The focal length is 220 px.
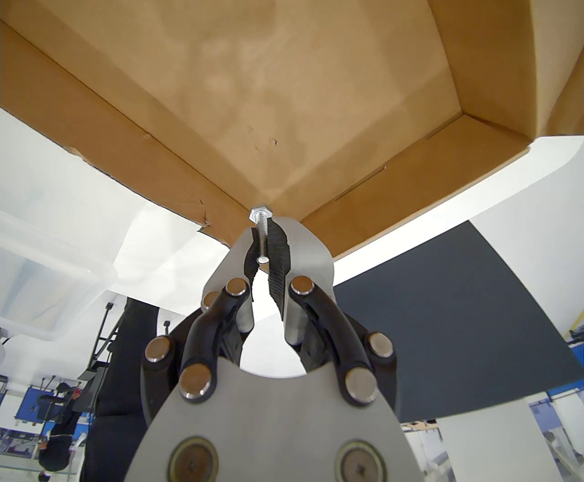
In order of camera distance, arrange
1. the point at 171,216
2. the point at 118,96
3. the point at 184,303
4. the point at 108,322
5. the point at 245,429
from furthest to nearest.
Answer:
the point at 108,322
the point at 184,303
the point at 171,216
the point at 118,96
the point at 245,429

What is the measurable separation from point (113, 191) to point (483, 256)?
97.6cm

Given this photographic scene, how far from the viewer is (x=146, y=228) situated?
0.248 m

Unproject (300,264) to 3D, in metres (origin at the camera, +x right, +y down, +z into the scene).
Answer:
(0.008, 0.014, 0.098)

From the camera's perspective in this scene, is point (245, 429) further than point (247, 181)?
No

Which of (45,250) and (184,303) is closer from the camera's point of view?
(45,250)

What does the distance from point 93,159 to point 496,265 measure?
0.970 meters

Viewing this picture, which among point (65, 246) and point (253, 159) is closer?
point (65, 246)

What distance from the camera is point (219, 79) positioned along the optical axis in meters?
0.149

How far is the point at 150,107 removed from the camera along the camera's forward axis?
0.157m

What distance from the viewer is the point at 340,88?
15.6cm

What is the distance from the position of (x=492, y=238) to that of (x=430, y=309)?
105.6cm

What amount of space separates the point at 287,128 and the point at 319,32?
0.213ft

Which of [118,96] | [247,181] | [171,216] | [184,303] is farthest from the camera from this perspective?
[184,303]

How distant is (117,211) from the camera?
0.746 ft

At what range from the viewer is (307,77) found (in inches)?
5.92

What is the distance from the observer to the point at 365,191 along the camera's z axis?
0.655ft

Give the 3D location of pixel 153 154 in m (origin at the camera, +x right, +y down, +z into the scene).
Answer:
(-0.096, -0.060, 0.164)

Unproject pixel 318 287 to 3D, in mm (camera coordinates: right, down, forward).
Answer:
(14, 21, 86)

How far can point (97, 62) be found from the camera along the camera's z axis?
13.4 centimetres

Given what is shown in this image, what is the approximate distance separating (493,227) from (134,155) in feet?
6.003

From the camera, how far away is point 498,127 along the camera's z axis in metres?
0.141

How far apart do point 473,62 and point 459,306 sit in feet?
2.583
